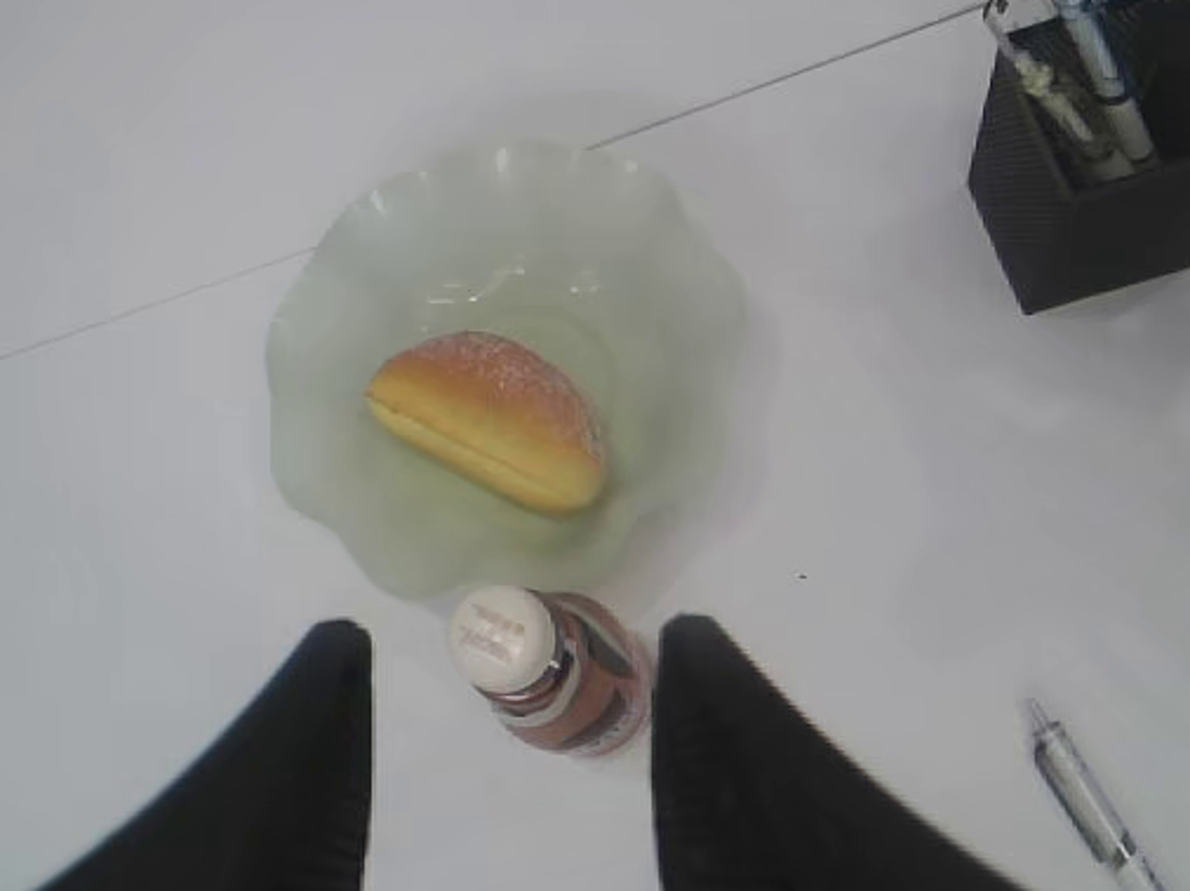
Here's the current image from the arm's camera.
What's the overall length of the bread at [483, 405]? Probably 105 millimetres.
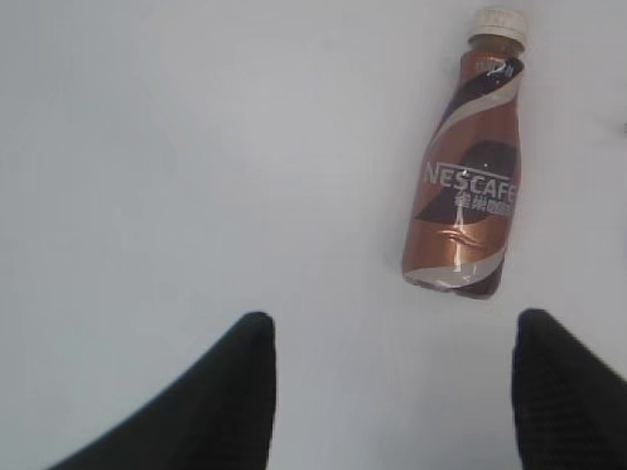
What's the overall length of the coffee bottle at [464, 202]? Probably 161 millimetres.
